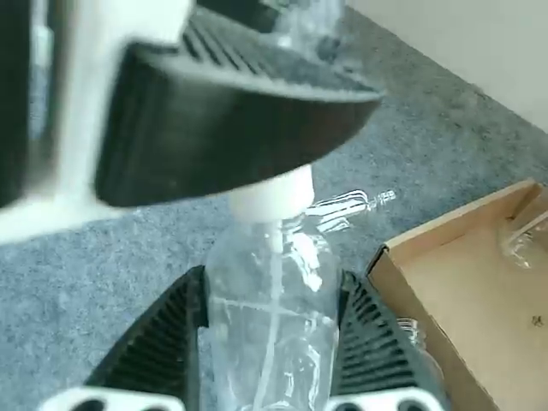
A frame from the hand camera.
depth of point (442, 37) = 0.447 meters
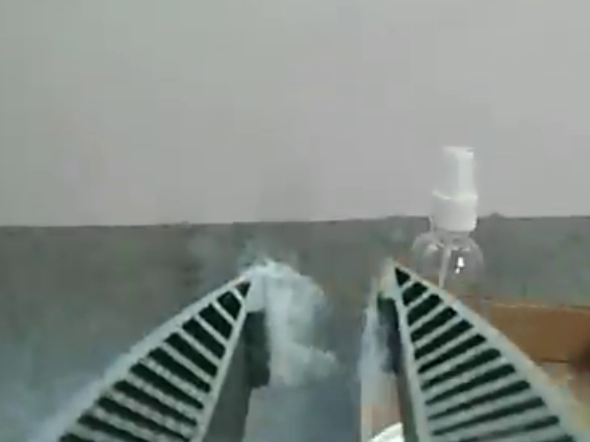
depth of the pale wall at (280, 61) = 0.540 meters
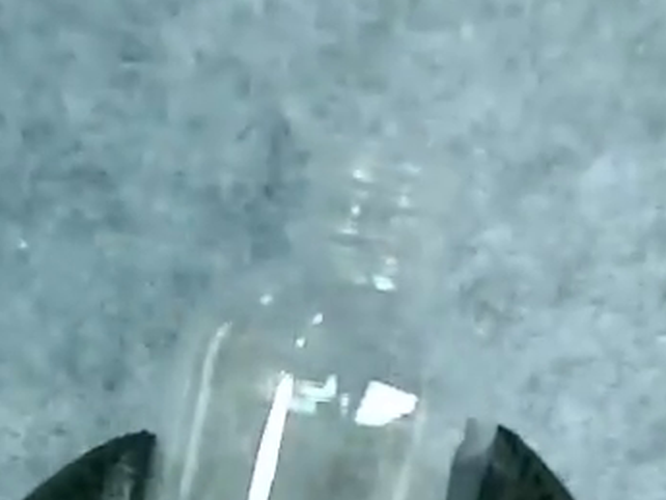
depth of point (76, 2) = 0.113 meters
